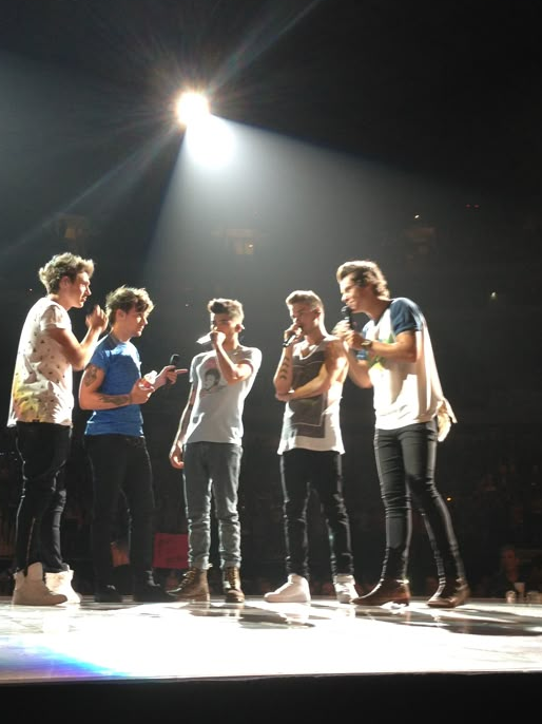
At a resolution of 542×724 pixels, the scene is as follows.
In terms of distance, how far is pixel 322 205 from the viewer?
12.6 meters

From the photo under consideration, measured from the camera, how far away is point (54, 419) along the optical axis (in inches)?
124

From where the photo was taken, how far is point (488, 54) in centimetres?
739

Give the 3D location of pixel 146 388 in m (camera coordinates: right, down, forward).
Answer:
(-0.57, 0.12, 3.60)

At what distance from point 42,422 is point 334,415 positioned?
1329 mm

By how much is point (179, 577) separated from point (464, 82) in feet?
19.9

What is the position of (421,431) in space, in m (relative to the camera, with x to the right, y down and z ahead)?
(0.60, 0.28, 3.15)

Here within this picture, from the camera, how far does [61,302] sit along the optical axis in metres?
3.45

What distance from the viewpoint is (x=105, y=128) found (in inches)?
419

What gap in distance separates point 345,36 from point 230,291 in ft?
19.4

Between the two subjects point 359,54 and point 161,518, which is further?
point 161,518

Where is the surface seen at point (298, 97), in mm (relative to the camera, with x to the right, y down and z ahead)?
(310, -2940, 8803)

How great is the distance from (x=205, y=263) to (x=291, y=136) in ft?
9.98

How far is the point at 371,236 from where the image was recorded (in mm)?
13668

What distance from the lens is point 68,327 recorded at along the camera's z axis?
3249 mm

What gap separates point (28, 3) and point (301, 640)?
6.37 m

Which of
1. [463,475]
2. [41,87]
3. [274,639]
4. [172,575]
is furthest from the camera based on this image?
[463,475]

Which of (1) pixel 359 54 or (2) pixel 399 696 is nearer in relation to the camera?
(2) pixel 399 696

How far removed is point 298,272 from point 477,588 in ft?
20.4

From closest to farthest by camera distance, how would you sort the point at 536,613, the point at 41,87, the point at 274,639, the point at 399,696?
the point at 399,696
the point at 274,639
the point at 536,613
the point at 41,87

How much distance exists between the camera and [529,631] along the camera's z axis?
237cm

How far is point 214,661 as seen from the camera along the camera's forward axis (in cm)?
147

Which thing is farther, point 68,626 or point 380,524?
point 380,524
